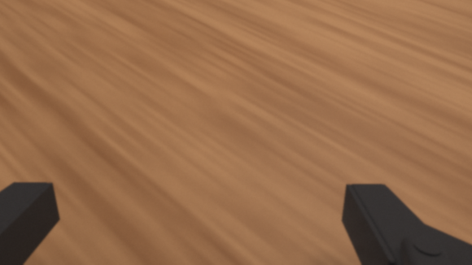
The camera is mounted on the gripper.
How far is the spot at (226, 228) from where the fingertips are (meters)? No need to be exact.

Around 0.02m to the spot at (226, 228).

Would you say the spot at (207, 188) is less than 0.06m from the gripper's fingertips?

Yep.

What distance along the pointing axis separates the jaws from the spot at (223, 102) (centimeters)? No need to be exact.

6cm in the pointing direction.

